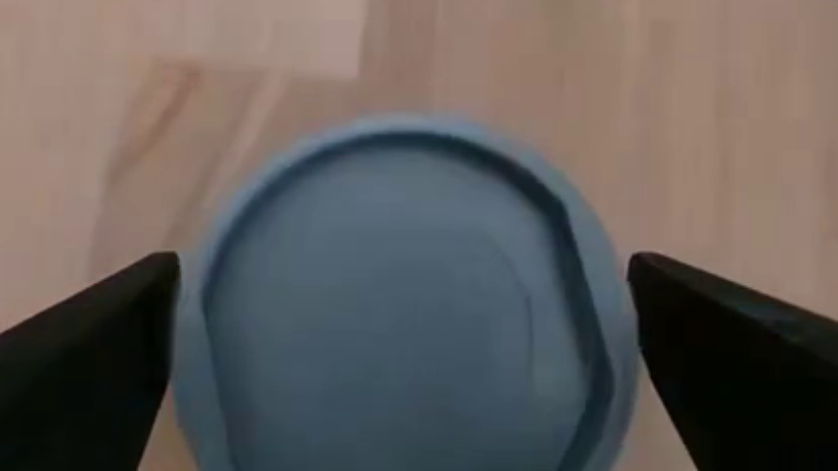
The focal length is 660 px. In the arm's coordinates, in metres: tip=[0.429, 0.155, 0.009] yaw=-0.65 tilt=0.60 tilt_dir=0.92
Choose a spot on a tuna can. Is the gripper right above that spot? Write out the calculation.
Tuna can: pixel (398, 327)
Spot straight below the gripper: (414, 274)
Offset right in the picture ≈ -0.003 m
Offset up in the picture ≈ -0.009 m
Picture right, in the arm's axes = (cos(yaw), sin(yaw)) = (cos(-0.65), sin(-0.65)) = (0.796, -0.605)
Picture up, in the arm's axes = (-sin(yaw), cos(yaw)) = (0.605, 0.796)
Move = offset right × picture right + offset up × picture up = -0.003 × (0.796, -0.605) + (-0.009) × (0.605, 0.796) = (-0.008, -0.005) m
Target = tip + move = (0.429, 0.155) + (-0.008, -0.005) = (0.421, 0.150) m
Distance to move = √((-0.008)² + (-0.005)²) = 0.009 m
Lined up (within 0.02 m)? 0.009 < 0.02, so yes
